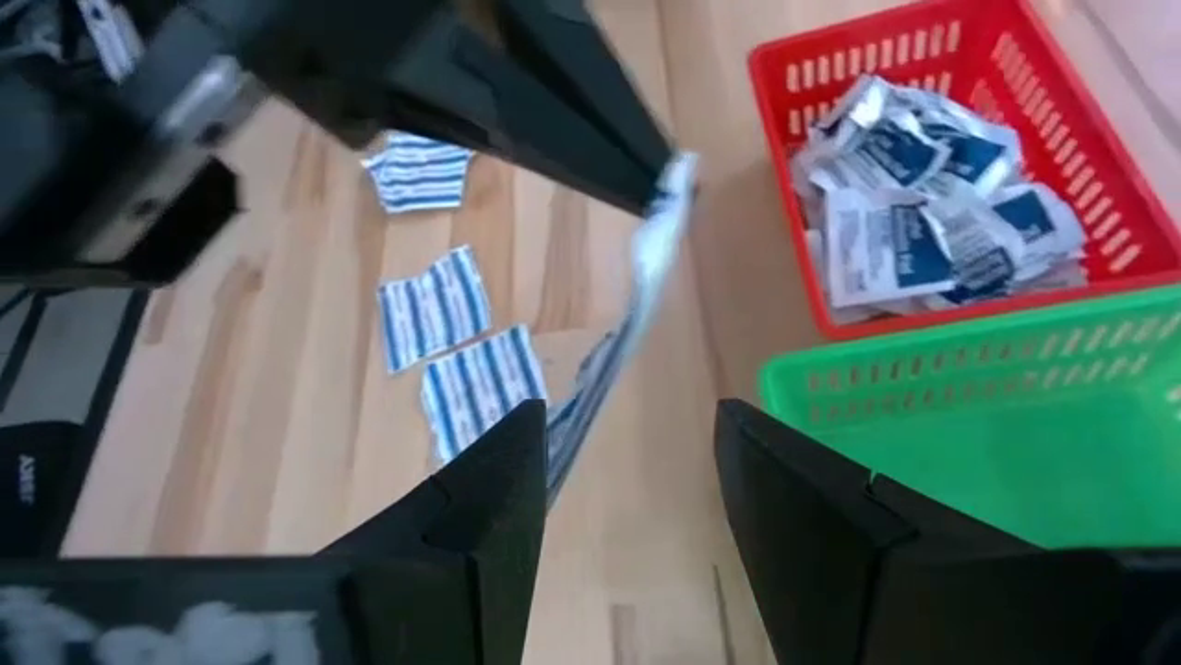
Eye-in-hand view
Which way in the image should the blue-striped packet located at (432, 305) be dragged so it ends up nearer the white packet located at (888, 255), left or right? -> Right.
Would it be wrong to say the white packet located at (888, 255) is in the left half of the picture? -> Yes.
